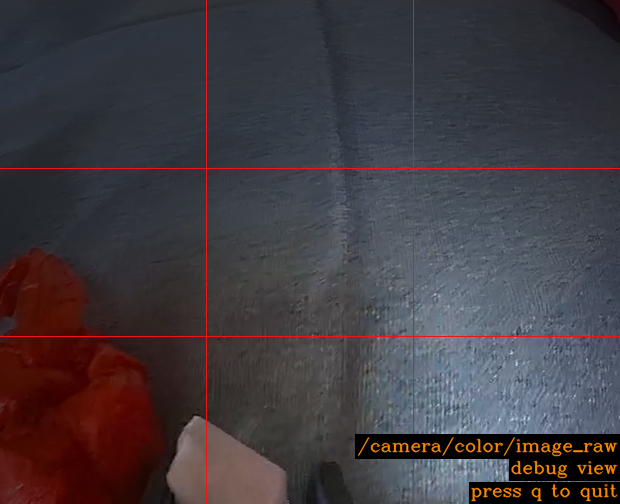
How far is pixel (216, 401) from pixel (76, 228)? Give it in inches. distance from pixel (216, 401) to pixel (76, 228) is roughly 4.5 inches
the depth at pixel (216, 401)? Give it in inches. The distance from the camera to pixel (216, 401) is 5.5 inches.
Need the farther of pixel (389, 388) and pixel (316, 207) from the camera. From the camera's viewpoint, the farther of pixel (389, 388) and pixel (316, 207) is pixel (316, 207).
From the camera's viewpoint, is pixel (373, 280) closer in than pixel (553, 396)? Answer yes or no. No
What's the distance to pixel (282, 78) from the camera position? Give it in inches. The z-distance from the camera to pixel (282, 78) is 9.4 inches.
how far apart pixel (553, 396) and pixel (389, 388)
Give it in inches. Pixel (553, 396) and pixel (389, 388) sit about 1.8 inches from each other.
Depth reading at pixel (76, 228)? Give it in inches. The camera is separated from pixel (76, 228) by 8.1 inches.
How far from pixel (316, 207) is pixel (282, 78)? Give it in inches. As the crow flies, pixel (282, 78) to pixel (316, 207) is 3.7 inches.
